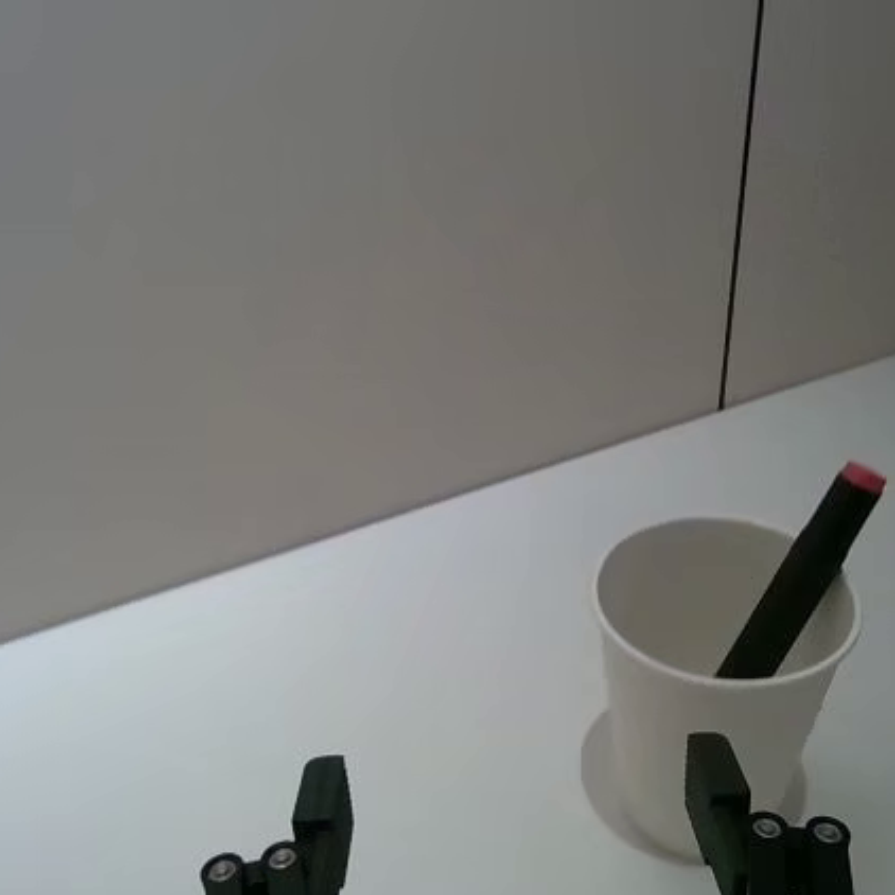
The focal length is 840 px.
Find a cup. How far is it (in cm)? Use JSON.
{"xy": [730, 690], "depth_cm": 25.2}
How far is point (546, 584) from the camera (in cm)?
45.9
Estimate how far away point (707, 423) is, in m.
0.595
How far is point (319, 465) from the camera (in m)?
0.506
